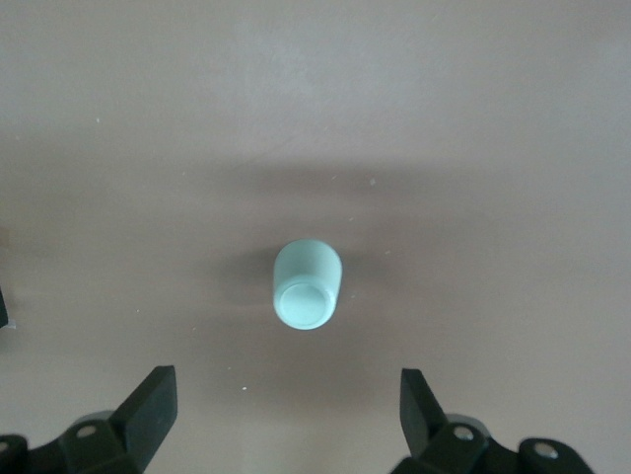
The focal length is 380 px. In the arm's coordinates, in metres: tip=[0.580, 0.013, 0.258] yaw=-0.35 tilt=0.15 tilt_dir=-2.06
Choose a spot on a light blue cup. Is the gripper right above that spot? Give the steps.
Light blue cup: pixel (308, 267)
Going straight down, the gripper lands at: (310, 229)
Gap right in the picture ≈ 0.000 m
Gap up in the picture ≈ -0.022 m
Picture right, in the arm's axes = (cos(yaw), sin(yaw)) = (cos(-0.35), sin(-0.35)) = (0.939, -0.343)
Picture up, in the arm's axes = (-sin(yaw), cos(yaw)) = (0.343, 0.939)
Move = gap right × picture right + gap up × picture up = 0.000 × (0.939, -0.343) + (-0.022) × (0.343, 0.939) = (-0.008, -0.021) m
New position = tip + move = (0.580, 0.013) + (-0.008, -0.021) = (0.572, -0.008) m
Distance to move = √((-0.008)² + (-0.021)²) = 0.022 m
Lined up (within 0.02 m)? 0.022 ≥ 0.02, so no
